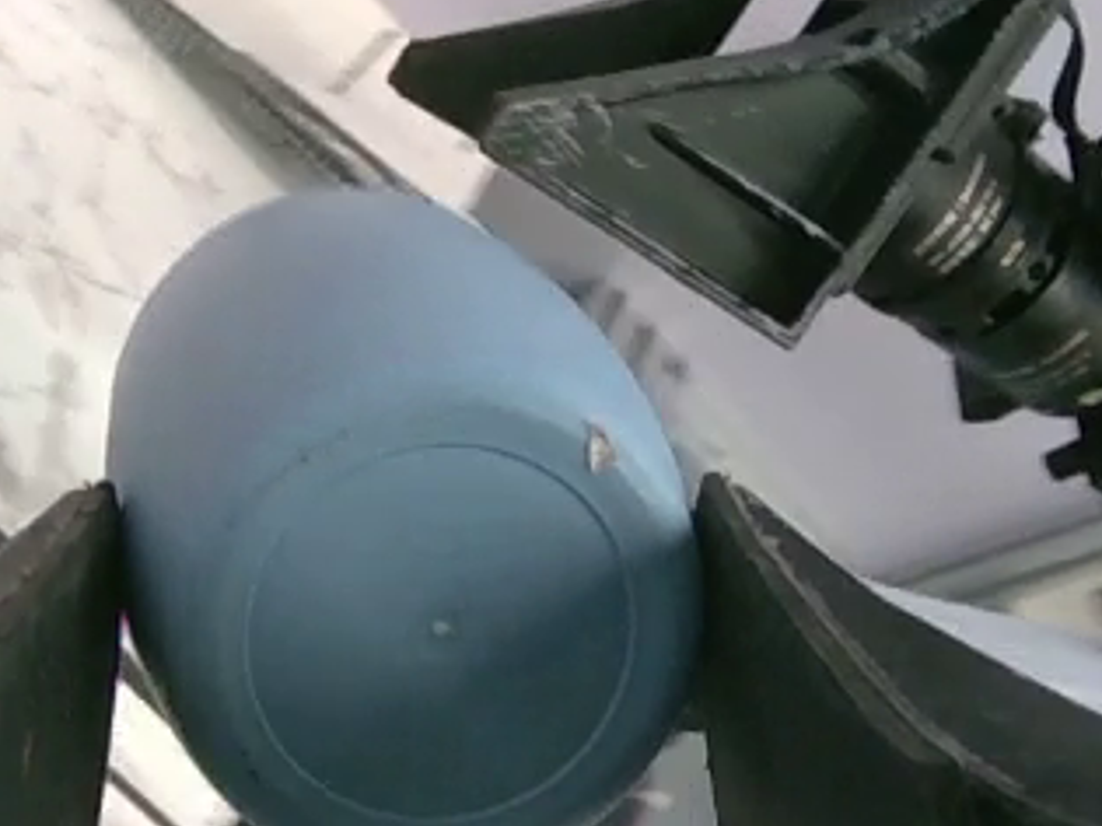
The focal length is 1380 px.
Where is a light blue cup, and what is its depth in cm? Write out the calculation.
Pixel: (404, 509)
Opposite edges: (142, 654), (652, 408)
Apparent size = √((652 - 142)² + (654 - 408)²) = 566 px
Real size ≈ 5.5 cm
Depth = focal length × real size / apparent size = 1380 × 5.5 / 566 = 13.4 cm
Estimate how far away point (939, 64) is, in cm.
28.5
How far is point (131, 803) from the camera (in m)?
0.487
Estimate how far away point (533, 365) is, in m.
0.131
